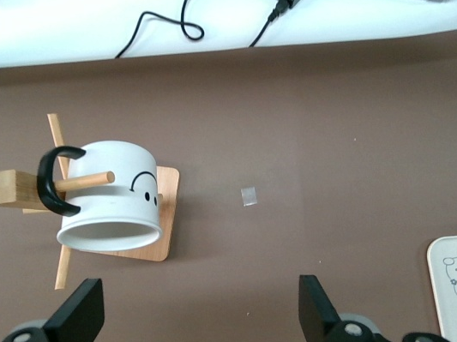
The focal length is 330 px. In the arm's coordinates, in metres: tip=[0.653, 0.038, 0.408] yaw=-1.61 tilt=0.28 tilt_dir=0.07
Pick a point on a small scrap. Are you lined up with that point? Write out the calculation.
Small scrap: pixel (249, 197)
Where the gripper would land: (227, 241)
Error right in the image ≈ 0.041 m
Error up in the image ≈ 0.076 m
Image right, in the arm's axes = (cos(yaw), sin(yaw)) = (cos(-1.61), sin(-1.61)) = (-0.039, -0.999)
Image up, in the arm's axes = (-sin(yaw), cos(yaw)) = (0.999, -0.039)
Move = error right × image right + error up × image up = 0.041 × (-0.039, -0.999) + 0.076 × (0.999, -0.039) = (0.074, -0.044) m
Goal = tip + move = (0.653, 0.038) + (0.074, -0.044) = (0.727, -0.006) m
Length of the move = √(0.074² + (-0.044)²) = 0.086 m
Lined up (within 0.02 m)? 0.086 ≥ 0.02, so no
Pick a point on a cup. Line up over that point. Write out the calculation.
Cup: pixel (114, 197)
Where the gripper would land: (227, 241)
Error right in the image ≈ -0.090 m
Error up in the image ≈ 0.055 m
Image right, in the arm's axes = (cos(yaw), sin(yaw)) = (cos(-1.61), sin(-1.61)) = (-0.039, -0.999)
Image up, in the arm's axes = (-sin(yaw), cos(yaw)) = (0.999, -0.039)
Move = error right × image right + error up × image up = -0.090 × (-0.039, -0.999) + 0.055 × (0.999, -0.039) = (0.058, 0.088) m
Goal = tip + move = (0.653, 0.038) + (0.058, 0.088) = (0.711, 0.126) m
Length of the move = √(0.058² + 0.088²) = 0.105 m
Lined up before moving (within 0.02 m)? 0.105 ≥ 0.02, so no
